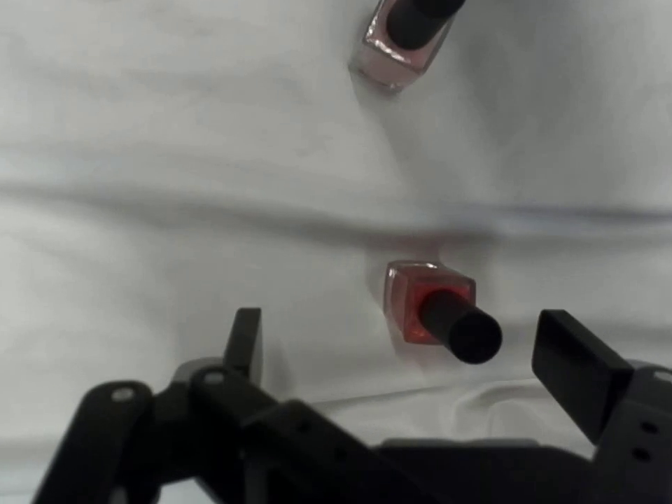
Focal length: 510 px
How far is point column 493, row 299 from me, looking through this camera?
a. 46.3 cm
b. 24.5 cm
b.
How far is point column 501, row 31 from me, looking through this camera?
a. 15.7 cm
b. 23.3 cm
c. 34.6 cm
b.
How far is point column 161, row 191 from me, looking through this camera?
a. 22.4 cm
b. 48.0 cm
a.
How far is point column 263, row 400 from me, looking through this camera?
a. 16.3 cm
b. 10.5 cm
b.
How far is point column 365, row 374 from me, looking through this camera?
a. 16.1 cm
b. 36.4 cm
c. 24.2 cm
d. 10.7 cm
c.
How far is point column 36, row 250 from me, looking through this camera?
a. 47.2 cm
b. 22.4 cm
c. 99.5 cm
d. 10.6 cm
b.
